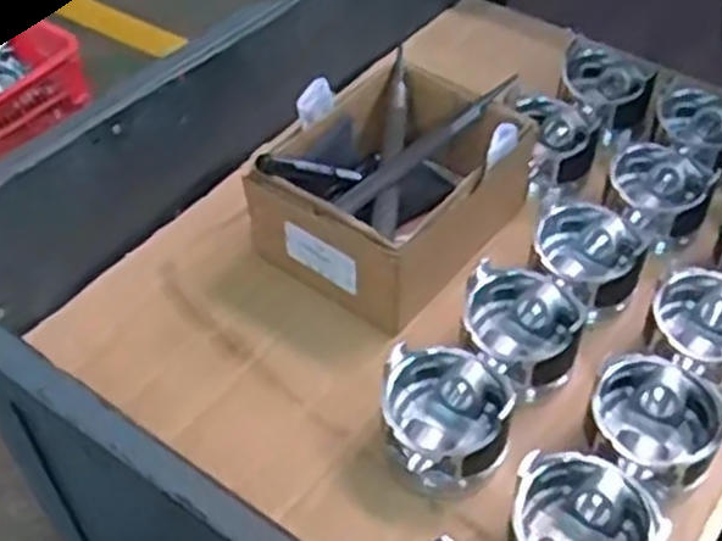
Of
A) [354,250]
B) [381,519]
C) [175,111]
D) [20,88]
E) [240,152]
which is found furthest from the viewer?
[20,88]

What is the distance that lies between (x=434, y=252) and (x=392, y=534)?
203 mm

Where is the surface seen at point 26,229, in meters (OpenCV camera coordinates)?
(-0.249, -0.030, 0.676)

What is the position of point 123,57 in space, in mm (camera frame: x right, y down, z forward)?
(-498, -448, 1904)

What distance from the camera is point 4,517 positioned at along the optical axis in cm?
122.3

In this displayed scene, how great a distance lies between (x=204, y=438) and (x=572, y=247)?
0.331 m

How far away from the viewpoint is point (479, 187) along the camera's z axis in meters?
0.684

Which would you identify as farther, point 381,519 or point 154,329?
point 154,329

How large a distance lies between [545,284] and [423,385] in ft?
0.403

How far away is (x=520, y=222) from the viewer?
0.797 meters

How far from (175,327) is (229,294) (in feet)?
0.163

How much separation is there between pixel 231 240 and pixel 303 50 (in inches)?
8.40

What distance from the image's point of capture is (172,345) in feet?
2.307

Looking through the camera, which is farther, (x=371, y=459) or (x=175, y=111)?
(x=175, y=111)

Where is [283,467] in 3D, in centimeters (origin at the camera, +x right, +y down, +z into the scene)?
(-5.3, 13.6, 62.2)

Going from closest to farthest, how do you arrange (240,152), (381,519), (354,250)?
(381,519) → (354,250) → (240,152)

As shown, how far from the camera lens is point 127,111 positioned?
0.698 metres

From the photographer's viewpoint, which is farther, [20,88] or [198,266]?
[20,88]

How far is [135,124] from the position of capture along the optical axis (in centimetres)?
70.8

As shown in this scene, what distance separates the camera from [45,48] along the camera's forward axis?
5.623 feet

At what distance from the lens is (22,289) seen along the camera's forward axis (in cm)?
70.1

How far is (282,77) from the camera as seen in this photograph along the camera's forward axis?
0.842m

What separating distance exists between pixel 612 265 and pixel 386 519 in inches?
11.03
